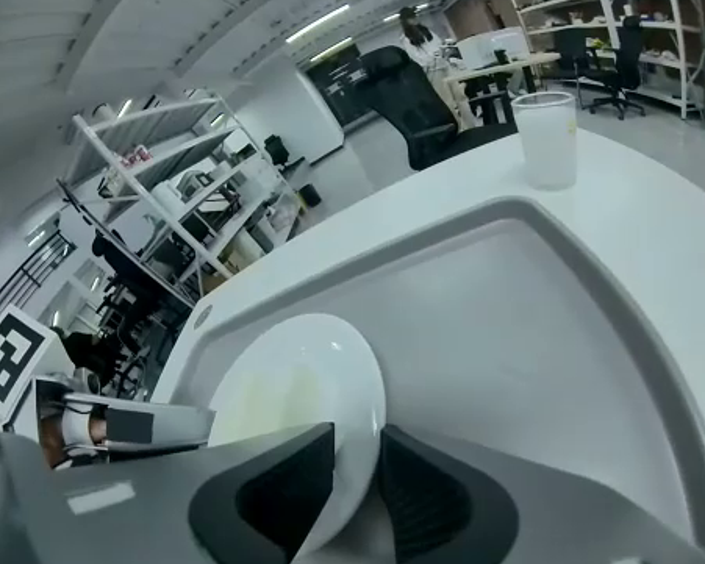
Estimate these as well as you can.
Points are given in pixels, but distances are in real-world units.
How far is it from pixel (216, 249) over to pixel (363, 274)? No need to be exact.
~163 centimetres

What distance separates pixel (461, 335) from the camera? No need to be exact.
~10 centimetres

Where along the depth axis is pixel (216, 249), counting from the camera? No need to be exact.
~150 centimetres

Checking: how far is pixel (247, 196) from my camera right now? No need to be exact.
~247 centimetres

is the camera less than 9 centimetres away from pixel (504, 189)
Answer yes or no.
no

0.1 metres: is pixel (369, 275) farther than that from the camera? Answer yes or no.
yes

